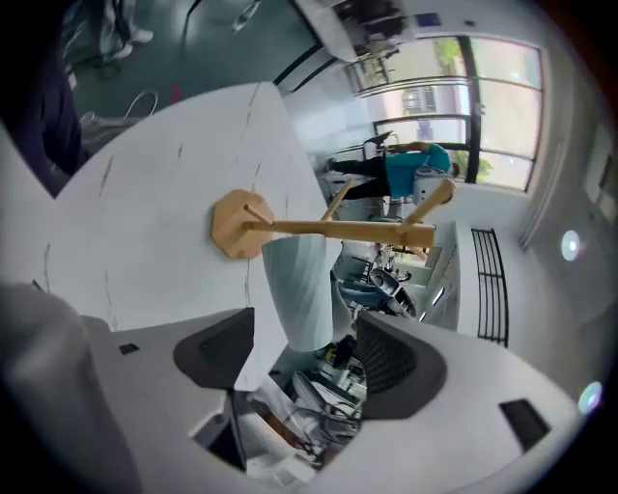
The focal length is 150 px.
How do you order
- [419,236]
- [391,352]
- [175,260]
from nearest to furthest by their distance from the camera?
[391,352]
[419,236]
[175,260]

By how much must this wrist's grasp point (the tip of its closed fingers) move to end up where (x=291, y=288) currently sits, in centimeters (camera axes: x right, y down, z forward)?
(-0.9, -0.4, 4.5)

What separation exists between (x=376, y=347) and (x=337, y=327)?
3.362 ft

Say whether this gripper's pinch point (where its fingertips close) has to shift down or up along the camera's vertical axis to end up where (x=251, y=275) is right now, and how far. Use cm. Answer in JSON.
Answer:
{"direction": "down", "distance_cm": 3.1}

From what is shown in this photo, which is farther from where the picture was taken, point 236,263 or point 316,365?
point 316,365

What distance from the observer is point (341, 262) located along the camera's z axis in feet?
8.473

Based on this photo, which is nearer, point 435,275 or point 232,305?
point 232,305

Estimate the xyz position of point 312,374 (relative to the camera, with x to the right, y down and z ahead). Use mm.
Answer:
(113, 2389, 2109)

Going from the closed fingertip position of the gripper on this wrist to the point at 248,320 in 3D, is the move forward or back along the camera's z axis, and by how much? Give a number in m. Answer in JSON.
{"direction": "back", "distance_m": 0.028}

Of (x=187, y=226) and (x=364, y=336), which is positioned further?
(x=187, y=226)

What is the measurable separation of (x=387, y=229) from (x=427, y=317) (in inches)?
228.67

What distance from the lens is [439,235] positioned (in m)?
3.500

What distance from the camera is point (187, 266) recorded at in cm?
24.2

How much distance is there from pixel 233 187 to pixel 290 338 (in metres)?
0.308

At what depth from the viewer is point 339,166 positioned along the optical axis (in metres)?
1.663

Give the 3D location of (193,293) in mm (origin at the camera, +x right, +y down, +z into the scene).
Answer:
(-235, 107, 252)

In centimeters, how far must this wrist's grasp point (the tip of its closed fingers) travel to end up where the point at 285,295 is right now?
5.1

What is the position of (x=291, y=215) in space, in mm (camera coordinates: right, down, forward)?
(-45, -82, 434)

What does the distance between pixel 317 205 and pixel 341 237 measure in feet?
1.235

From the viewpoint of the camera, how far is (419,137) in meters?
2.475

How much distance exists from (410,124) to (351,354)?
501.5cm

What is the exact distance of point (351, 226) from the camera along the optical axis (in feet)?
0.514

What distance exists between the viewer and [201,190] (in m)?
0.245

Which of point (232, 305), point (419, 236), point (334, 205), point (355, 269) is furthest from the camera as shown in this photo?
point (355, 269)

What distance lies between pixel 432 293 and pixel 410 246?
5966mm

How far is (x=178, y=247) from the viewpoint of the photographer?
8.89 inches

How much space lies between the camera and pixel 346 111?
2.138m
